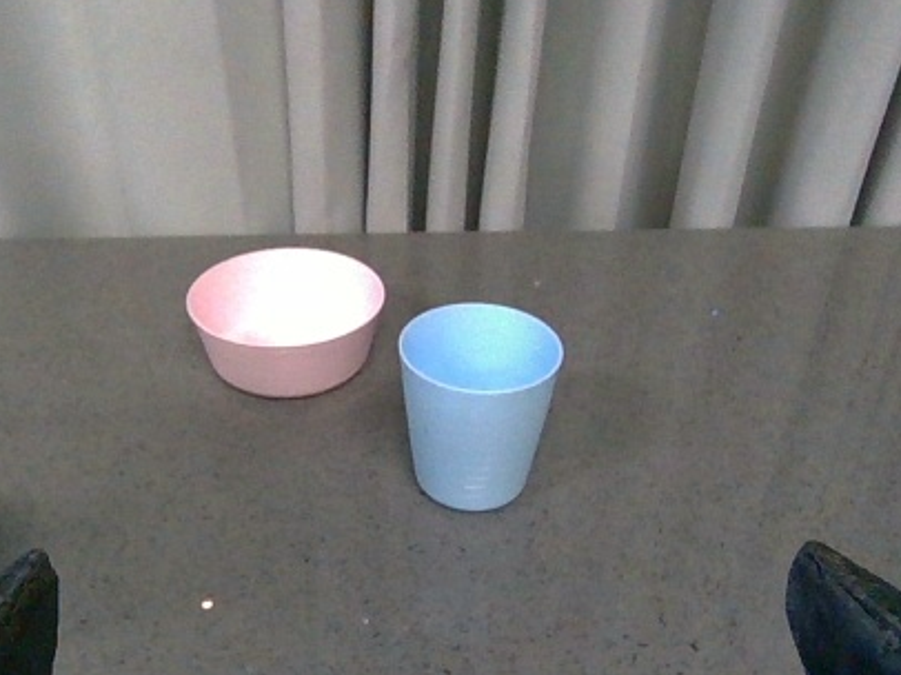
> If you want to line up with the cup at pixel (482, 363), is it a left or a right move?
Right
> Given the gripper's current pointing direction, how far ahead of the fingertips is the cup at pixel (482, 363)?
321 mm
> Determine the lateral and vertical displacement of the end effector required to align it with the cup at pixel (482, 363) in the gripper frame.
Right: 61 mm, down: 154 mm
